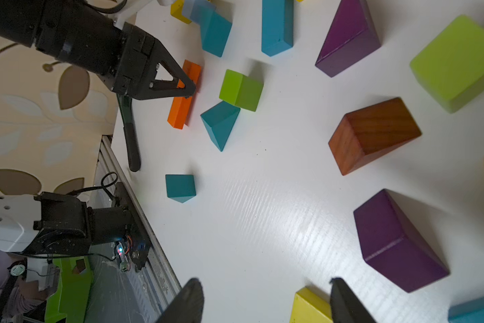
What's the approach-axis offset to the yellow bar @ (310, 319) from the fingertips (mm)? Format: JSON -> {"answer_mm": 45}
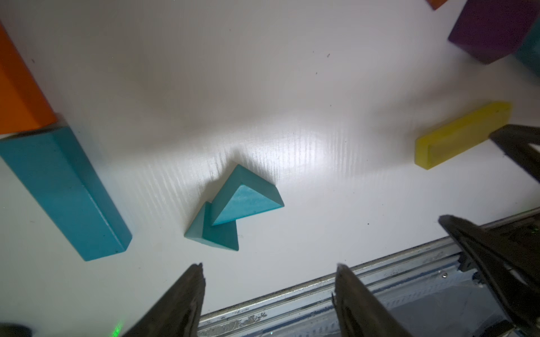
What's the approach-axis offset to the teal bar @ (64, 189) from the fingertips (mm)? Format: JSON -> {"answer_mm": 36}
